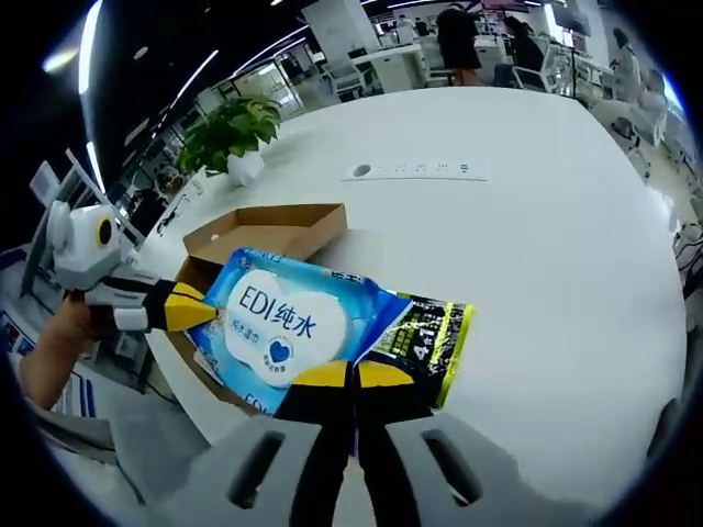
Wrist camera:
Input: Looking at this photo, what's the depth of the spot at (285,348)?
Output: Looks like 13.5 centimeters.
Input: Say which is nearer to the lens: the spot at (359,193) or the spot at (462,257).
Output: The spot at (462,257) is closest.
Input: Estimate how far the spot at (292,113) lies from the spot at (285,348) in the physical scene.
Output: About 543.4 centimeters apart.
